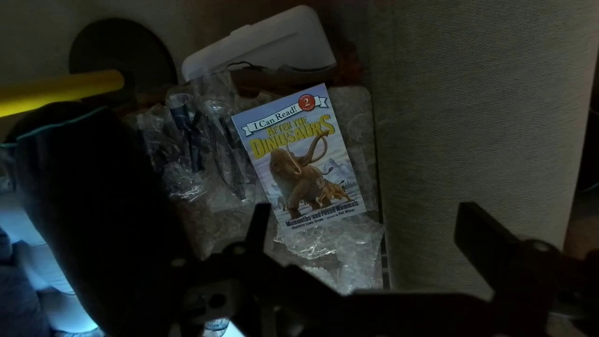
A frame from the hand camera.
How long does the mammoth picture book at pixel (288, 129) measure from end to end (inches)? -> 9
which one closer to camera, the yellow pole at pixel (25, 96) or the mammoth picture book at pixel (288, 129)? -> mammoth picture book
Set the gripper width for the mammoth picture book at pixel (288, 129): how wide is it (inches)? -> 6
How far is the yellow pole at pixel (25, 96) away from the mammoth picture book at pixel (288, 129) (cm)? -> 59
